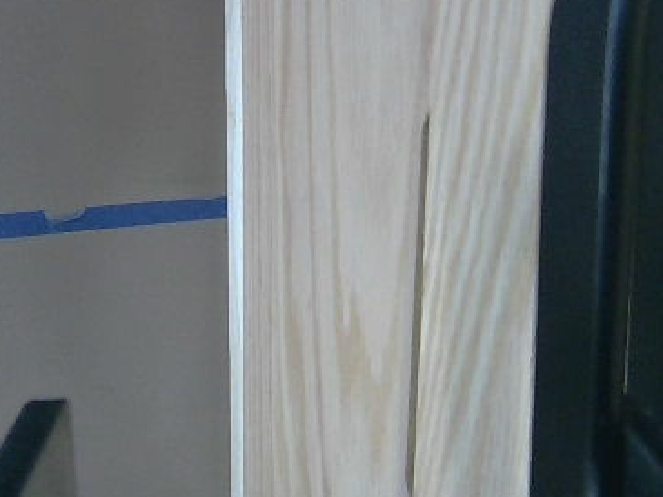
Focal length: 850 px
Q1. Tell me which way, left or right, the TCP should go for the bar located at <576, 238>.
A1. Right.

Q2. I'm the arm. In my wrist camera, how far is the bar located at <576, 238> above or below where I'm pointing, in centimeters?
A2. Up by 4.2 cm.

